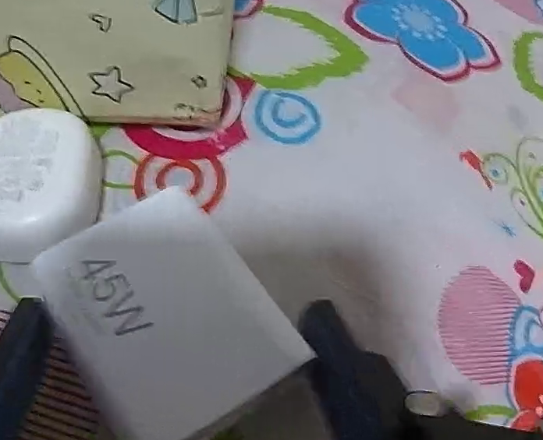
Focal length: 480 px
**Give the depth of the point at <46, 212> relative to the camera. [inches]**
I'd say 5 inches.

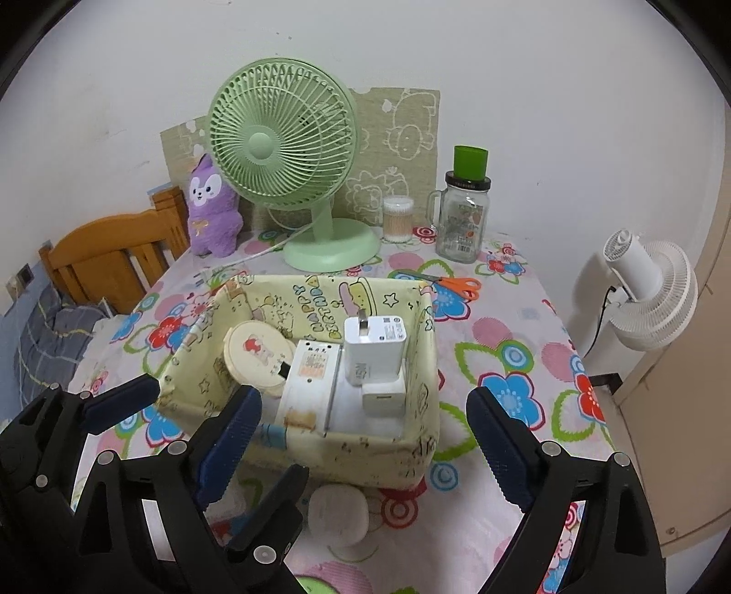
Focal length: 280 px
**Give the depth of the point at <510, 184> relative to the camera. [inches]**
I'd say 19 inches.

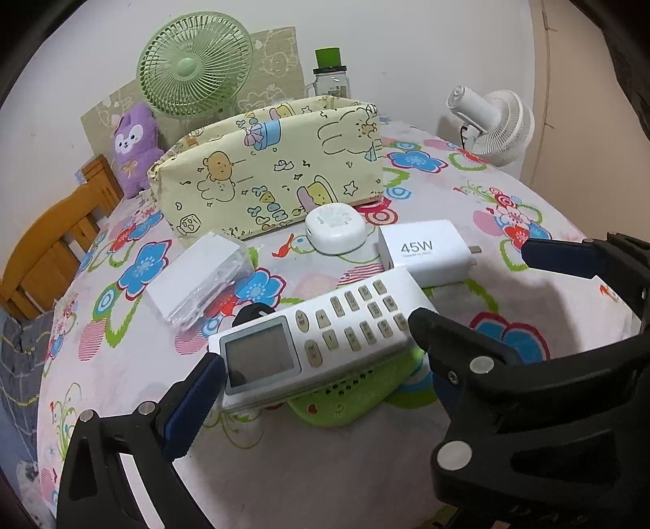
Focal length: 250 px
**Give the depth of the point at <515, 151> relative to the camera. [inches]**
I'd say 19 inches.

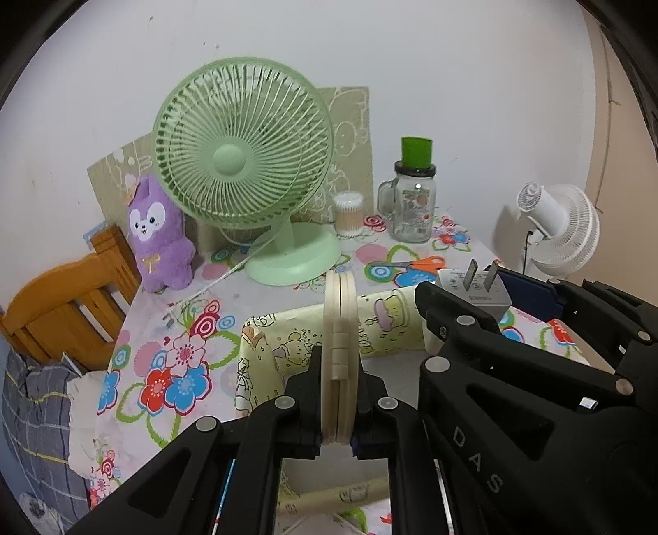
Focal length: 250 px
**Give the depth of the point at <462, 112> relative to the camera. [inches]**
I'd say 17 inches.

